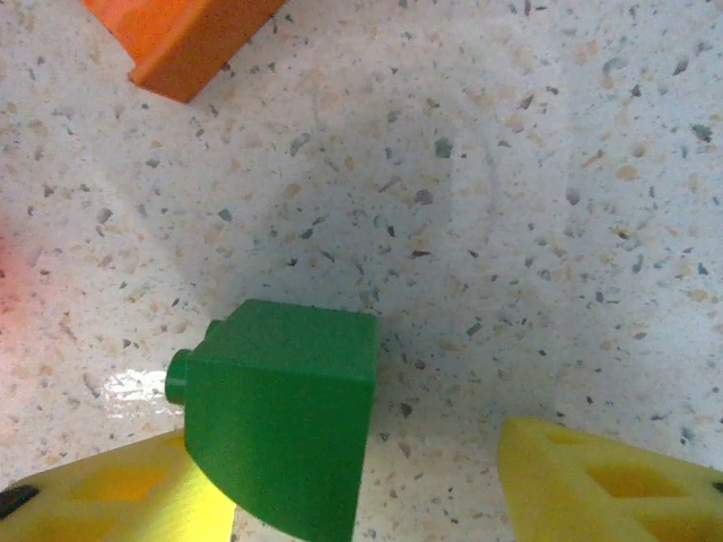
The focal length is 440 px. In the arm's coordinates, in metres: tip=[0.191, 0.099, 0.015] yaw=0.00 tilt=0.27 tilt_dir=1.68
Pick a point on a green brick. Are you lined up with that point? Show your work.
Green brick: pixel (282, 429)
Spot straight below the gripper: (369, 439)
Gap right in the image ≈ -0.013 m
Gap up in the image ≈ 0.013 m
Image right, in the arm's axes = (cos(yaw), sin(yaw)) = (cos(0.00), sin(0.00)) = (1.000, 0.000)
Image up, in the arm's axes = (-sin(yaw), cos(yaw)) = (0.000, 1.000)
Move = gap right × image right + gap up × image up = -0.013 × (1.000, 0.000) + 0.013 × (0.000, 1.000) = (-0.013, 0.013) m
New position = tip + move = (0.191, 0.099) + (-0.013, 0.013) = (0.178, 0.112) m
Length of the move = √((-0.013)² + 0.013²) = 0.018 m
Lined up (within 0.02 m)? 0.018 < 0.02, so yes
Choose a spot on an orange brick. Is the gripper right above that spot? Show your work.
Orange brick: pixel (186, 34)
Spot straight below the gripper: (369, 439)
Gap right in the image ≈ -0.027 m
Gap up in the image ≈ 0.076 m
Image right, in the arm's axes = (cos(yaw), sin(yaw)) = (cos(0.00), sin(0.00)) = (1.000, 0.000)
Image up, in the arm's axes = (-sin(yaw), cos(yaw)) = (0.000, 1.000)
Move = gap right × image right + gap up × image up = -0.027 × (1.000, 0.000) + 0.076 × (0.000, 1.000) = (-0.027, 0.076) m
New position = tip + move = (0.191, 0.099) + (-0.027, 0.076) = (0.164, 0.175) m
Length of the move = √((-0.027)² + 0.076²) = 0.081 m
Lined up (within 0.02 m)? 0.081 ≥ 0.02, so no
